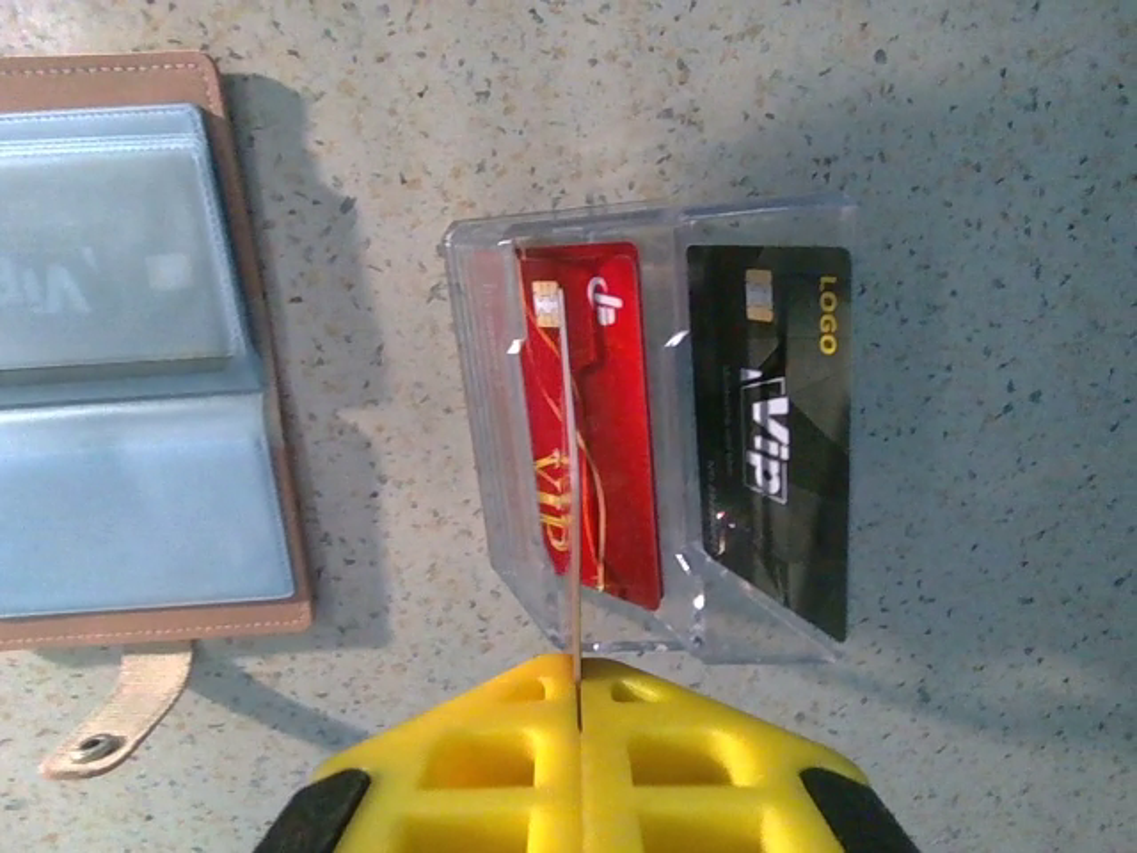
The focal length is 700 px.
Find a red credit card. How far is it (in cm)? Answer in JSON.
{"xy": [597, 276], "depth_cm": 15.0}
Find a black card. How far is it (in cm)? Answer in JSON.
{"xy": [768, 302], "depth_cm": 14.9}
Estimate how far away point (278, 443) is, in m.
0.194
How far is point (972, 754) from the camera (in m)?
0.250
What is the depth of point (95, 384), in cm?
18.2
